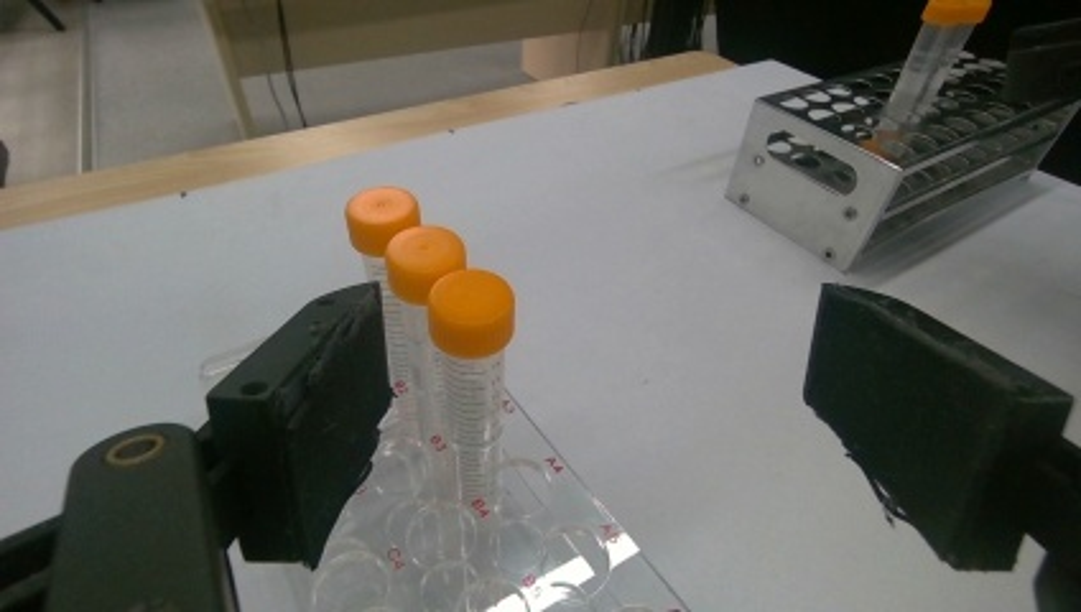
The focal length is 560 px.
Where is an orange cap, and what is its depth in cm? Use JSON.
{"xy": [470, 299], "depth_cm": 13.0}
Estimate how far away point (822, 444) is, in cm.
24.9
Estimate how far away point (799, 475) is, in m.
0.24
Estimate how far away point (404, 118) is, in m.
0.51
